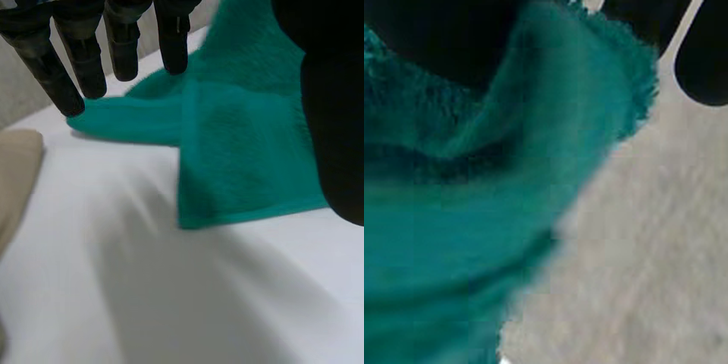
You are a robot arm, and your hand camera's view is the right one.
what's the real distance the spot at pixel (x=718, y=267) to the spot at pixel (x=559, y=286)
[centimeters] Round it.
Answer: Approximately 17 cm.
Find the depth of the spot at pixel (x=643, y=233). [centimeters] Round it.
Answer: 69 cm, roughly.
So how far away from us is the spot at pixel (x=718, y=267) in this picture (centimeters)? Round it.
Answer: Looks like 65 cm.
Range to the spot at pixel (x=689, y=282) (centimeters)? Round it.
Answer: Looks like 66 cm.
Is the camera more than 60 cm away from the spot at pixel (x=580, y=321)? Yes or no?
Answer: yes
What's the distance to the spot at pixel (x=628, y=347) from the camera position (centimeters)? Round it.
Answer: Somewhere near 69 cm.
